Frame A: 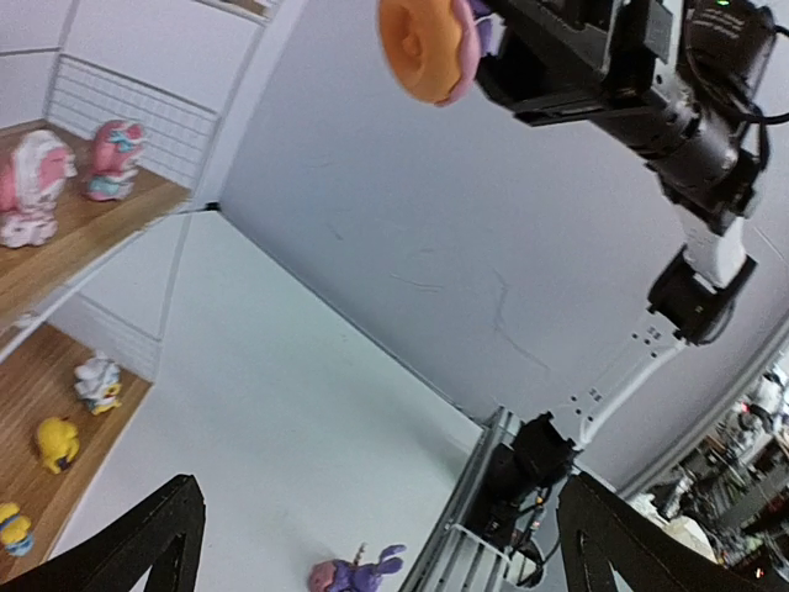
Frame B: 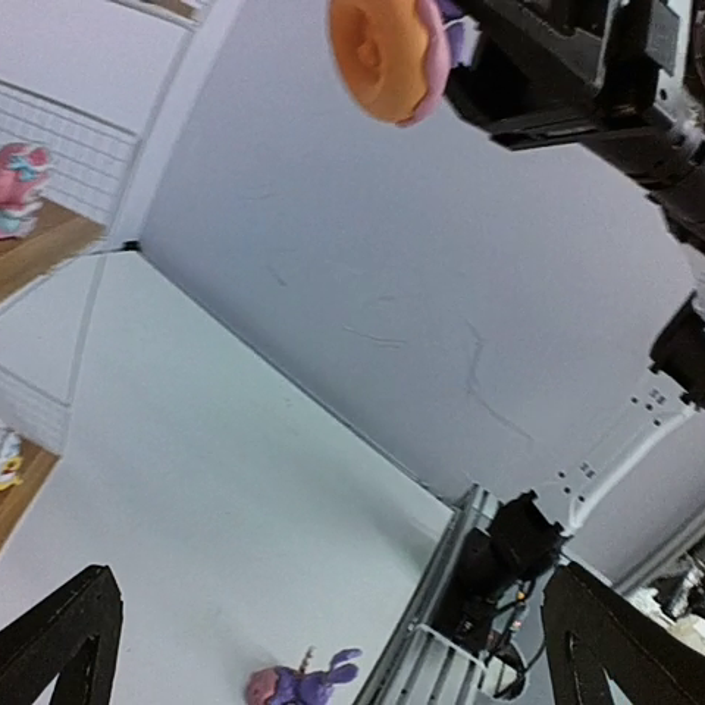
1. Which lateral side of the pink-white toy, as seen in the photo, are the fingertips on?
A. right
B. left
A.
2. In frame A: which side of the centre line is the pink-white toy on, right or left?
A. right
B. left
B.
